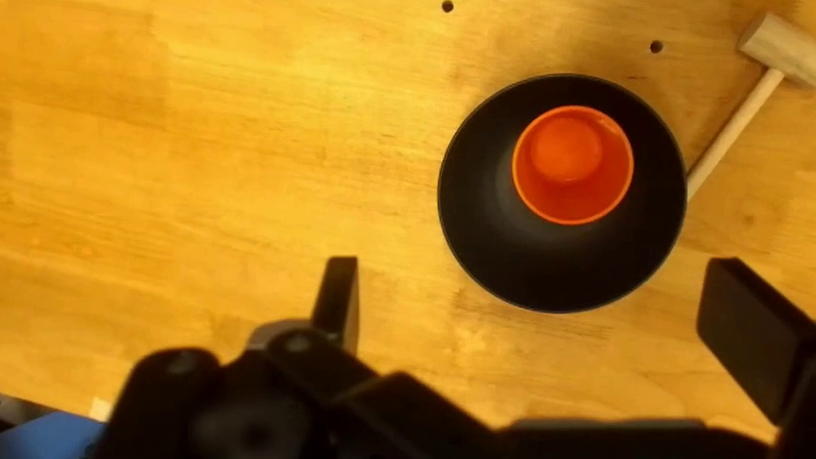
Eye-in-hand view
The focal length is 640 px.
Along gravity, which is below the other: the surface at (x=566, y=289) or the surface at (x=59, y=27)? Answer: The surface at (x=59, y=27)
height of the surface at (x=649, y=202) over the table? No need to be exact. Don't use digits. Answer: Three centimetres
